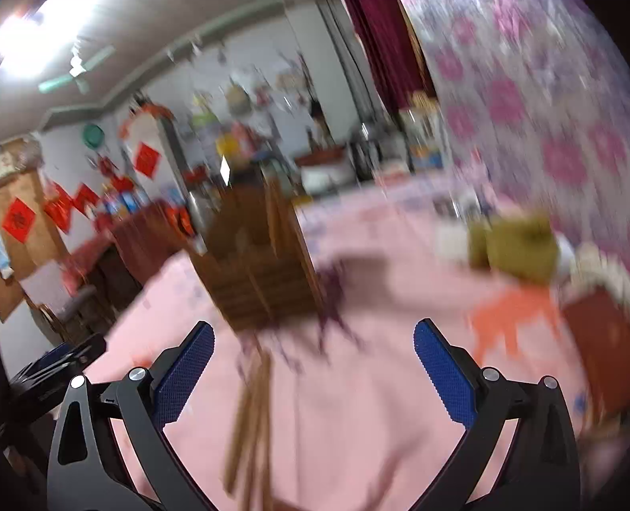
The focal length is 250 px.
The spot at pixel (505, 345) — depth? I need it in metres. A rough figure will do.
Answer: approximately 0.18 meters
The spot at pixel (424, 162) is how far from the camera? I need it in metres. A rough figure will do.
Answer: approximately 0.68 meters
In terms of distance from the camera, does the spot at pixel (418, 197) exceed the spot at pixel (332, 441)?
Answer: yep
